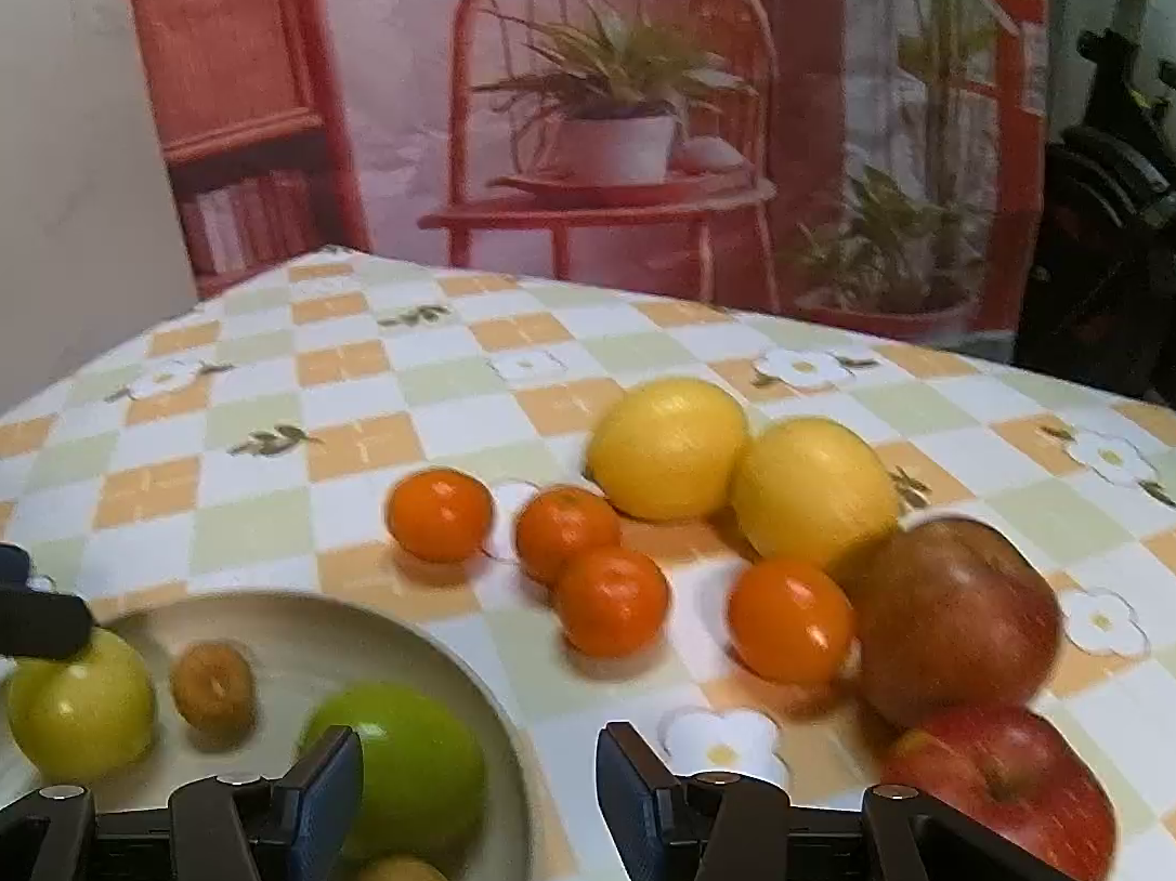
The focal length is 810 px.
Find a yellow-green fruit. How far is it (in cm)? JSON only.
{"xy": [664, 452], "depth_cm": 28.9}
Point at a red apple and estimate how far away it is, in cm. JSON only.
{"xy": [1001, 765], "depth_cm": 14.1}
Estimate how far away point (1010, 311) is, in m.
1.087
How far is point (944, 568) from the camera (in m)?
0.190
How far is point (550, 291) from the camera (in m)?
0.548
